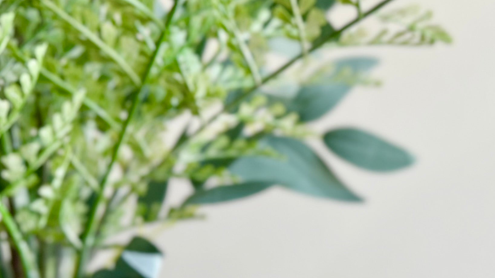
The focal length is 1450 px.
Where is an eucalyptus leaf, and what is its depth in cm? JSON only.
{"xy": [292, 170], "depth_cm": 59.1}
